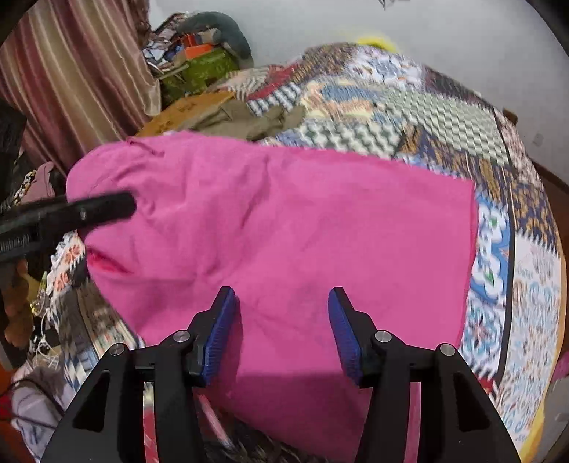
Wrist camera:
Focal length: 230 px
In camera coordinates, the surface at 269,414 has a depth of 81 mm.
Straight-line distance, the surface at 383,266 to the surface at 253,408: 110 mm.
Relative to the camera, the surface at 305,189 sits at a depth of 163 mm.
